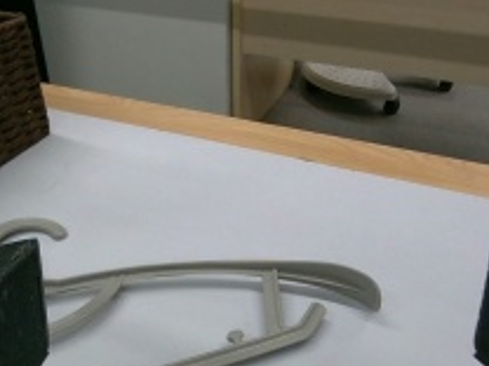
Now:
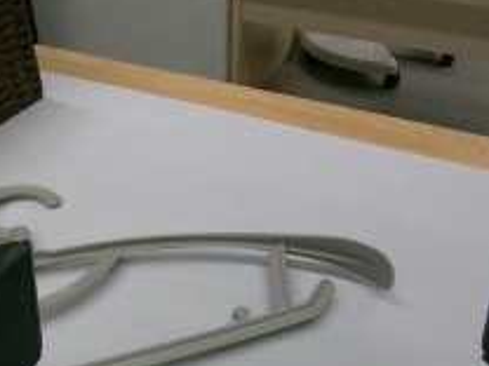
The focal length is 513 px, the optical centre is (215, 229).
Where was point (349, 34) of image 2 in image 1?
[347, 63]
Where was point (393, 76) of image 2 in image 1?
[393, 102]
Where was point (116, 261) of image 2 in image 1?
[118, 289]
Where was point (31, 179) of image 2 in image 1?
[39, 212]
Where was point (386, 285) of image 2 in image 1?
[375, 307]
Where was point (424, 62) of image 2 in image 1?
[423, 87]
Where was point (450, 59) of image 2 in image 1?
[448, 85]
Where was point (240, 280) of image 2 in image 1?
[236, 305]
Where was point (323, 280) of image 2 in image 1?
[314, 303]
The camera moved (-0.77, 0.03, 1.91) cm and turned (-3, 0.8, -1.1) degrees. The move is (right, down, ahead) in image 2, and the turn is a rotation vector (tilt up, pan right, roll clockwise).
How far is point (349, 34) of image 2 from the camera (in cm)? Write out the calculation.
Match in image 1: (347, 63)
Lens distortion: small
Without the rotation = (347, 63) rotated by (3, -0.8, 1.1) degrees = (345, 36)
Disparity in x = 345 − 349 = -4 px, too small to triangulate
Estimated depth ≈ 140.8 cm
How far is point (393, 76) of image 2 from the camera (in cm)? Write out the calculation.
Match in image 1: (393, 102)
Lens distortion: small
Without the rotation = (393, 102) rotated by (3, -0.8, 1.1) degrees = (390, 77)
Disparity in x = 390 − 393 = -3 px, too small to triangulate
Estimated depth ≈ 183.6 cm
